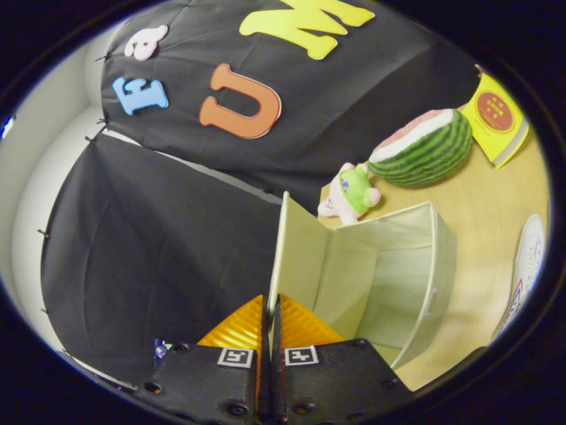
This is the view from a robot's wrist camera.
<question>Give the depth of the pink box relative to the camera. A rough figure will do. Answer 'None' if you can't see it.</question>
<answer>None</answer>
